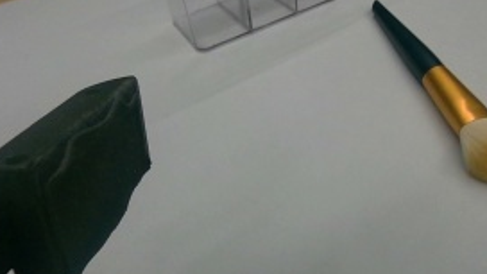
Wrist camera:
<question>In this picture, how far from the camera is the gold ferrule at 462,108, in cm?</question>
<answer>Seen from the camera, the gold ferrule at 462,108 lies at a depth of 21.1 centimeters.</answer>
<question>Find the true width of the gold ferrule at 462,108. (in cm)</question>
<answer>The real-world width of the gold ferrule at 462,108 is close to 1.9 centimeters.</answer>
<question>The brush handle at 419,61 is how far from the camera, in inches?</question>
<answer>The range from the camera to the brush handle at 419,61 is 9.6 inches.</answer>
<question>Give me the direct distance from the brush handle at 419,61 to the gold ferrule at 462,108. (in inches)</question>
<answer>The Euclidean distance from the brush handle at 419,61 to the gold ferrule at 462,108 measures 1.8 inches.</answer>
